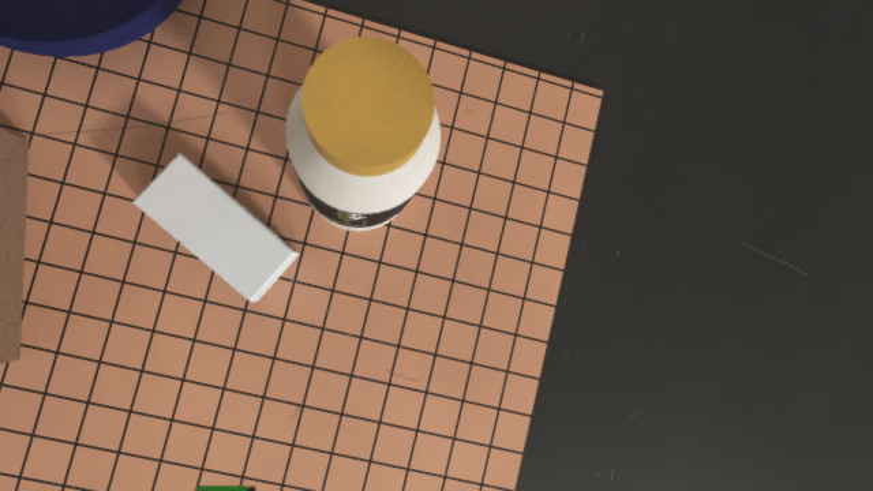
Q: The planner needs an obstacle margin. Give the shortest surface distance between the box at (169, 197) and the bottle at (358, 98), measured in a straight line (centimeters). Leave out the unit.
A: 1.6
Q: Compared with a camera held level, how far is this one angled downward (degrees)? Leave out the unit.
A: 81
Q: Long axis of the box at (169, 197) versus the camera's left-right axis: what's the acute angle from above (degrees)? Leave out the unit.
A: 41
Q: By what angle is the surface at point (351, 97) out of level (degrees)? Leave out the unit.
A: 0
